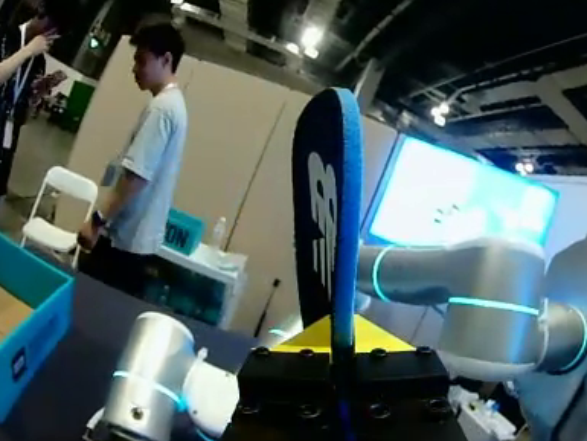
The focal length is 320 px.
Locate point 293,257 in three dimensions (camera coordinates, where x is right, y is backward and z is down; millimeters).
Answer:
(-3, -2165, 246)

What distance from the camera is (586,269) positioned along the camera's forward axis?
0.391 m

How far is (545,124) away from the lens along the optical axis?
6.304 metres

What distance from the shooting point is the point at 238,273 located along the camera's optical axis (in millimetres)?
1716

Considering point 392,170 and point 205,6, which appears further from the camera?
point 205,6

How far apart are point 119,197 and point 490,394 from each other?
2882 millimetres

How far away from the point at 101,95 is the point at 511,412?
394.1 cm

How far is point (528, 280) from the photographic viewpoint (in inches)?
11.60

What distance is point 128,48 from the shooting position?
2.057m

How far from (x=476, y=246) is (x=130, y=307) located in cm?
90.7

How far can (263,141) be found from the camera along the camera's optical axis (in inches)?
84.30

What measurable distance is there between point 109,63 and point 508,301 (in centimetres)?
279.7

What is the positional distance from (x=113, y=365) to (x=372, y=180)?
1882mm

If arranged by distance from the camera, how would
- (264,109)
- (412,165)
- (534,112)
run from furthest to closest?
(534,112), (264,109), (412,165)

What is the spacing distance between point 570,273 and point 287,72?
892.9 centimetres

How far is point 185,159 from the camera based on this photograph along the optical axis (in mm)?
2144

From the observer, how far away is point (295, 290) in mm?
2169

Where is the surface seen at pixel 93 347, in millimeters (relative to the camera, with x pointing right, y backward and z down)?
(-476, -607, 299)

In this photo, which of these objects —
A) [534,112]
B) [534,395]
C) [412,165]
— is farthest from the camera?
[534,112]

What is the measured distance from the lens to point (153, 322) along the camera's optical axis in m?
0.414

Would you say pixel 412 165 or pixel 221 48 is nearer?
pixel 412 165

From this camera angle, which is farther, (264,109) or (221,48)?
(221,48)

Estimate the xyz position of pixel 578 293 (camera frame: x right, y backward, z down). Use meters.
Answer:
(0.492, -0.394, 0.147)
